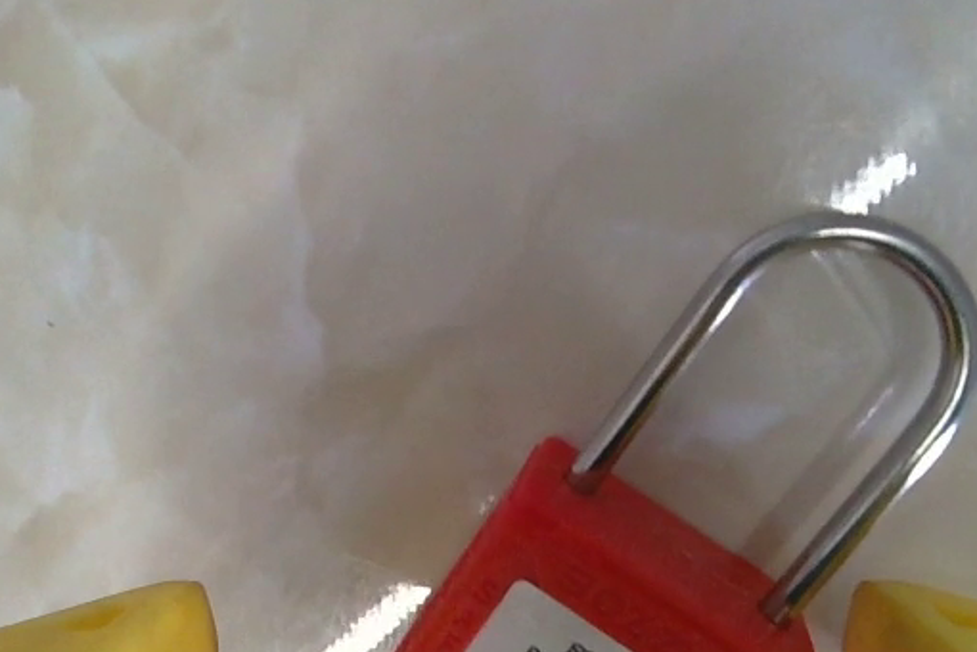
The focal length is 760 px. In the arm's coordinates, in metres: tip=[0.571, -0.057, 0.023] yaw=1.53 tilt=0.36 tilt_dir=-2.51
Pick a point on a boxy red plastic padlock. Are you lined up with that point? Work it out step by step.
Boxy red plastic padlock: at (594, 647)
Going straight down, the gripper lands at: (530, 619)
Offset right in the picture ≈ 0.009 m
Offset up in the picture ≈ 0.004 m
Picture right, in the arm's axes = (cos(yaw), sin(yaw)) = (cos(1.53), sin(1.53)) = (0.041, 0.999)
Picture up, in the arm's axes = (-sin(yaw), cos(yaw)) = (-0.999, 0.041)
Move = offset right * picture right + offset up * picture up = 0.009 * (0.041, 0.999) + 0.004 * (-0.999, 0.041) = (-0.004, 0.009) m
New position = tip + move = (0.571, -0.057) + (-0.004, 0.009) = (0.567, -0.048) m
Length of the move = sqrt((-0.004)^2 + 0.009^2) = 0.010 m
Lined up (within 0.02 m)? 0.010 < 0.02, so yes
